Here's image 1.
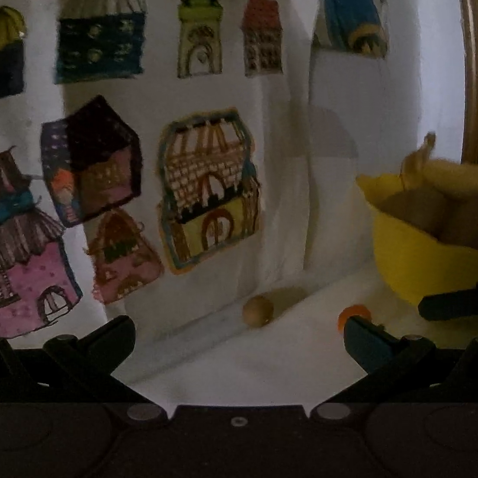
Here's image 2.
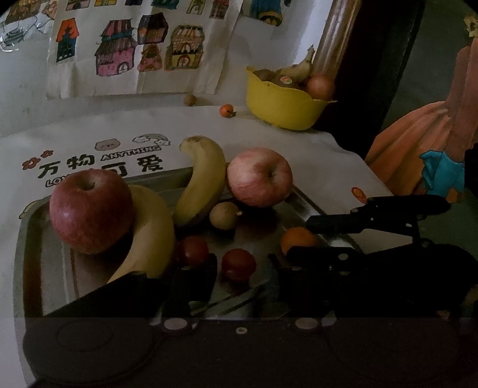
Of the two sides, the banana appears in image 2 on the left.
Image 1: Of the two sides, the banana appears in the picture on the right.
